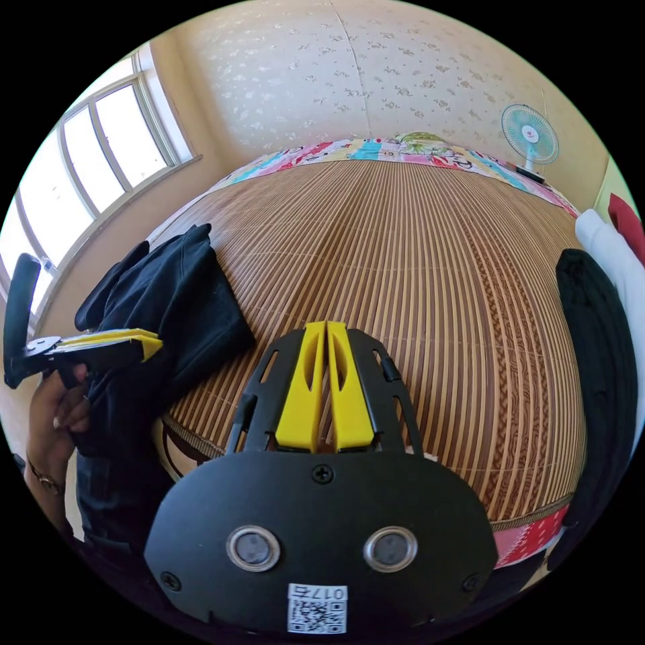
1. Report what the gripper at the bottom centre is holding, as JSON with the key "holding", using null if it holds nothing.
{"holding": null}
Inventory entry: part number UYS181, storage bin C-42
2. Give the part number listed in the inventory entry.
UYS181
3. How far into the scene is the point at x=285, y=205, counting from the camera?
15.2 in
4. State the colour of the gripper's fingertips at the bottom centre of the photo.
Yellow
5. what depth is the point at x=381, y=285 at
7.7 in
6. Range to the mat-covered bed @ x=416, y=269?
7.8 in
7. How far from the camera would you say the point at x=366, y=230 is?
10.2 in
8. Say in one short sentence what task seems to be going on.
Someone seems to be handling or folding dark clothing on a bed using hand-held grippers.
